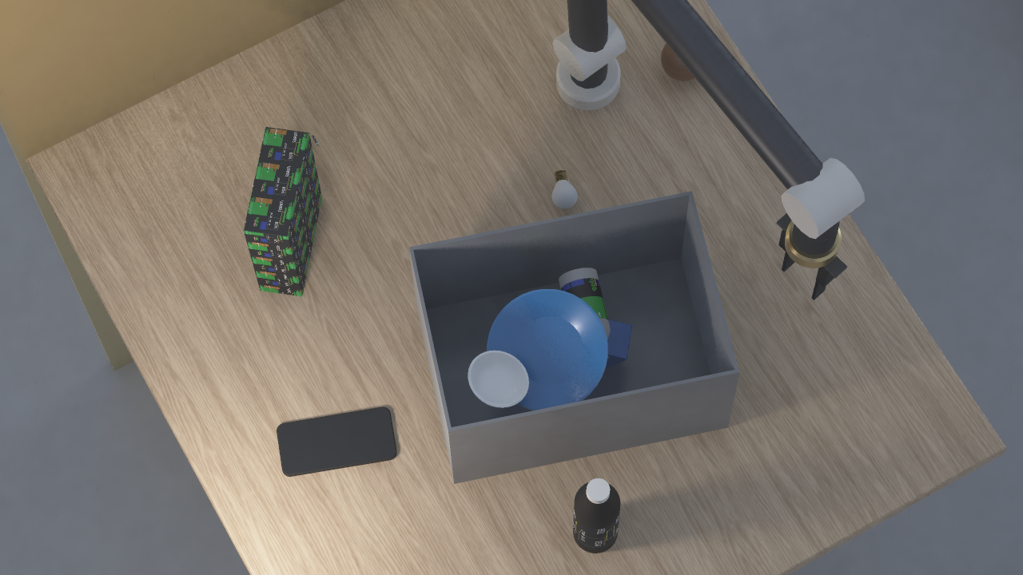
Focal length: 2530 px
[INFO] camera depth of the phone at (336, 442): 3.42 m.
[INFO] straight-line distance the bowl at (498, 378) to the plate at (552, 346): 0.08 m.
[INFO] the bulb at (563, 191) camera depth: 3.53 m.
